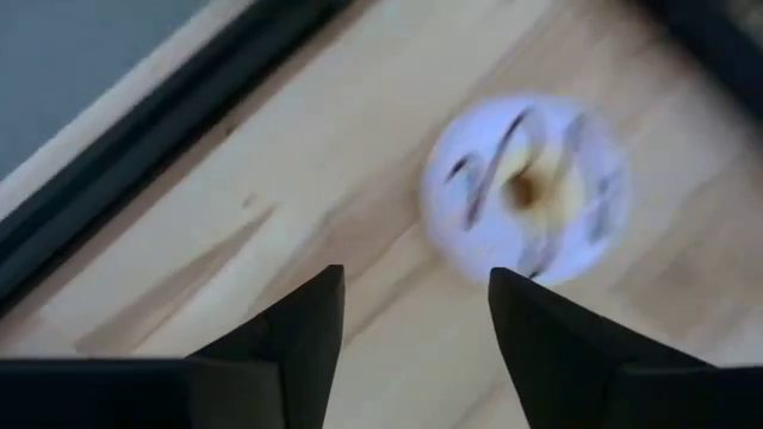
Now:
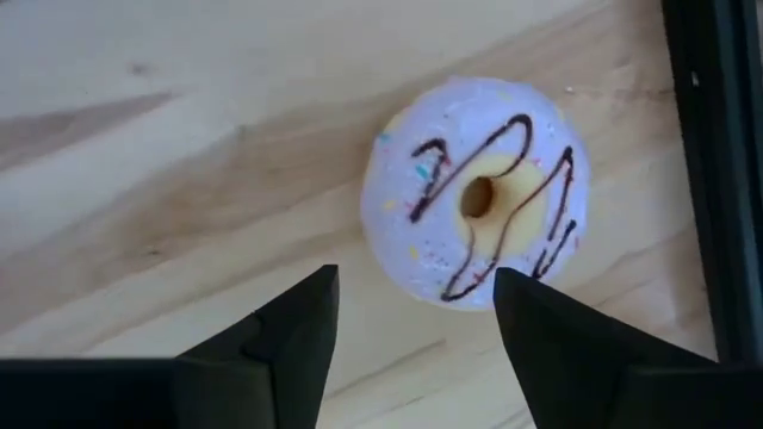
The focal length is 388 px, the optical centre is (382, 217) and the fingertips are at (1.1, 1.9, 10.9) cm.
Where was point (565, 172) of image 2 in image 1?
[581, 141]
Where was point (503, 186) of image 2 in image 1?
[533, 176]
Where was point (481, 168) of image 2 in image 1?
[506, 169]
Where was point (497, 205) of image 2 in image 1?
[537, 194]
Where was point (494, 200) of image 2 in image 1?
[533, 192]
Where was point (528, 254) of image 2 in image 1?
[580, 220]
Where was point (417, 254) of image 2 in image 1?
[482, 253]
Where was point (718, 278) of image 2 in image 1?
out of view
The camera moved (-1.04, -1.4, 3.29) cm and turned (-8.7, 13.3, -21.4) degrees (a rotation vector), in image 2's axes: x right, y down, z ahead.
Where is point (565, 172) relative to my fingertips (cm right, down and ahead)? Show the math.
Same point in image 1: (581, 141)
Lens distortion: small
With the camera's turn undone = (581, 141) rotated by (8.7, -13.3, 21.4) degrees = (506, 147)
Shift in x = 506 - 565 = -59 px
Pixels from centre = 506 - 382 = 124 px
Depth = (focal length × move right - pixels from centre × move ahead) / shift = (388 × (-1.04) - 124 × 3.29) / (-59) = (-403.52 - 407.96) / (-59) = -811.48 / (-59) = 13.8 cm
Right of the camera = (x - centre x) × depth / focal length = (565 - 382) × 13.8 / 388 = 6.5 cm
Down from the camera = (y - centre y) × depth / focal length = (172 - 217) × 13.8 / 388 = -1.6 cm
Offset = (right, down, depth) - fingertips = (6.5, -1.6, 13.8) - (1.1, 1.9, 10.9) = (5.4, -3.5, 2.9) cm
Between the fingers? no
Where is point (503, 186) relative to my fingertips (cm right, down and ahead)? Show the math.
Same point in image 1: (533, 176)
Lens distortion: small
With the camera's turn undone = (533, 176) rotated by (8.7, -13.3, 21.4) degrees = (455, 160)
Shift in x = 455 - 503 = -48 px
Pixels from centre = 455 - 382 = 73 px
Depth = (focal length × move right - pixels from centre × move ahead) / shift = (388 × (-1.04) - 73 × 3.29) / (-48) = (-403.52 - 240.17) / (-48) = -643.69 / (-48) = 13.4 cm
Right of the camera = (x - centre x) × depth / focal length = (503 - 382) × 13.4 / 388 = 4.2 cm
Down from the camera = (y - centre y) × depth / focal length = (186 - 217) × 13.4 / 388 = -1.1 cm
Offset = (right, down, depth) - fingertips = (4.2, -1.1, 13.4) - (1.1, 1.9, 10.9) = (3.1, -3.0, 2.5) cm
Between the fingers? no
